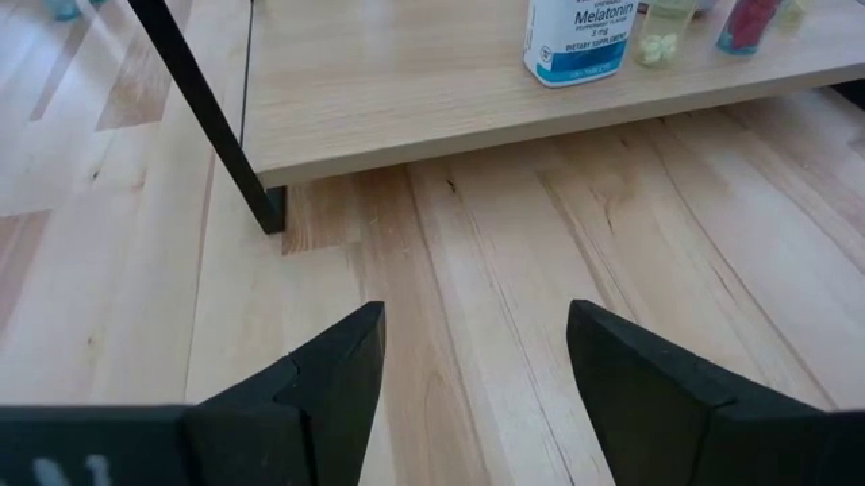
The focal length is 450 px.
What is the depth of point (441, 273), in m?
0.231
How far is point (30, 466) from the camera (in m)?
0.038
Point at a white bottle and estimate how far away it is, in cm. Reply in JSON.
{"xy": [577, 31], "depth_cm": 21.8}
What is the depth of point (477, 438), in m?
0.181
